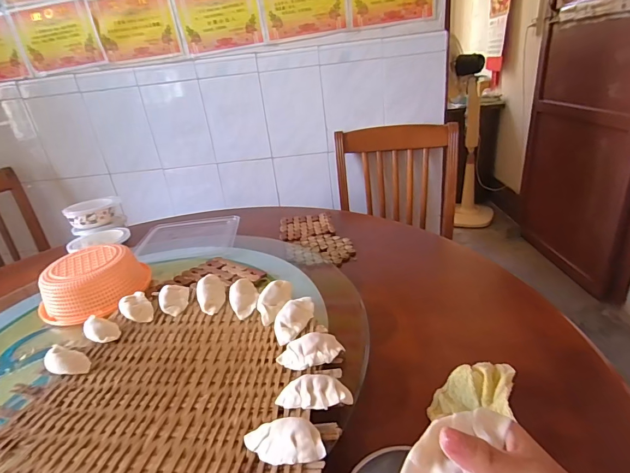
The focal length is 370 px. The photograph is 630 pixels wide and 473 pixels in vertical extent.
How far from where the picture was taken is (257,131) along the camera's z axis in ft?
4.327

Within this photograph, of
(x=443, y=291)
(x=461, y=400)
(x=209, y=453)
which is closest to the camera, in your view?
(x=209, y=453)

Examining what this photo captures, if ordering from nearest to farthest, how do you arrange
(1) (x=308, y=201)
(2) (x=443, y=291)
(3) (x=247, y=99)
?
1. (2) (x=443, y=291)
2. (3) (x=247, y=99)
3. (1) (x=308, y=201)

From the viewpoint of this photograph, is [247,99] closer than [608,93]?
Yes

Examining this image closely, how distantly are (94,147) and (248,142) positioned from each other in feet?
1.802

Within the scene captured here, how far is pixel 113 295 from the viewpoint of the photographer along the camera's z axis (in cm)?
59.5

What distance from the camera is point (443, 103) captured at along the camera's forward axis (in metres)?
1.251

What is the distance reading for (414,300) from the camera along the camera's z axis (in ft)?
1.988

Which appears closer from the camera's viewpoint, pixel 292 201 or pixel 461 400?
pixel 461 400

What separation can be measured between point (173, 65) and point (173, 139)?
0.795ft

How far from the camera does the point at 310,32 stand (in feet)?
3.847

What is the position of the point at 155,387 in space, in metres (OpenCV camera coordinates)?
(-0.185, 0.175, 0.429)

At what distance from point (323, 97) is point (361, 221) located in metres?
0.542

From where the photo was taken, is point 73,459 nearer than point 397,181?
Yes

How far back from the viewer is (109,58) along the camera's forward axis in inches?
47.98

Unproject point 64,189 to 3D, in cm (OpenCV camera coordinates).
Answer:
(-93.4, -17.4, 137.8)

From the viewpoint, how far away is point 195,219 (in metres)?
0.929

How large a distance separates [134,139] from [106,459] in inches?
47.97

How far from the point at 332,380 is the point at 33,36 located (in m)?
1.464

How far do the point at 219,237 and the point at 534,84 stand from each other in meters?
2.241

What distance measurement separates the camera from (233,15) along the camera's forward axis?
1.156 meters

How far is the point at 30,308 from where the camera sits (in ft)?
1.976

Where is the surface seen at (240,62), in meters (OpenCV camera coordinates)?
(-0.244, -0.570, 1.212)
